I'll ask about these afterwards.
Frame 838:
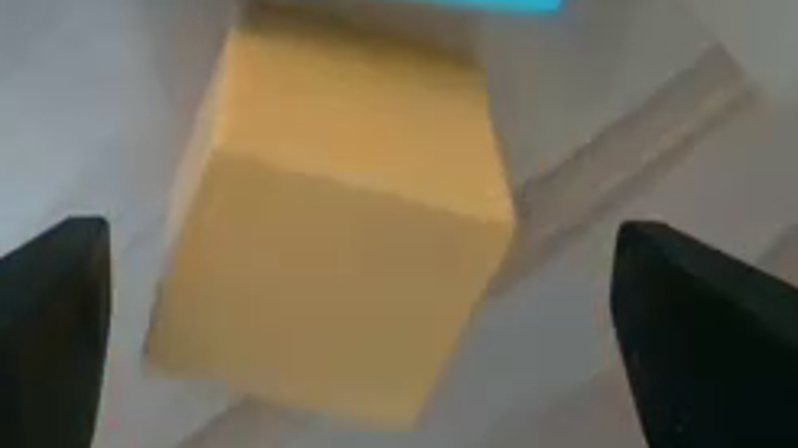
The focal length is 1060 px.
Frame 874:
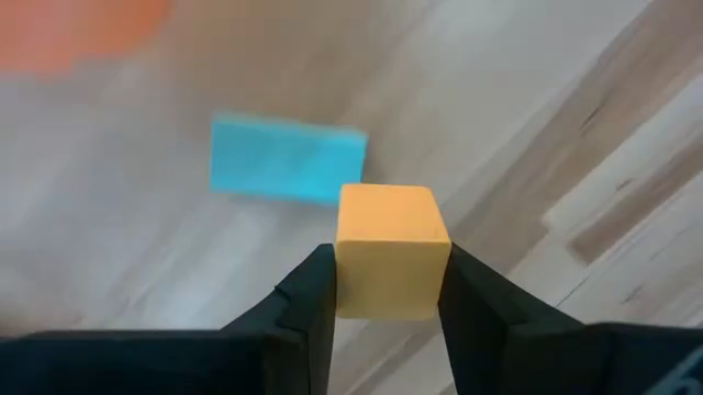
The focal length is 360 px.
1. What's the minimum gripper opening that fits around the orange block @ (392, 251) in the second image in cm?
2.9 centimeters
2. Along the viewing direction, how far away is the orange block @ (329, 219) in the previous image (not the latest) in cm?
9.7 centimeters
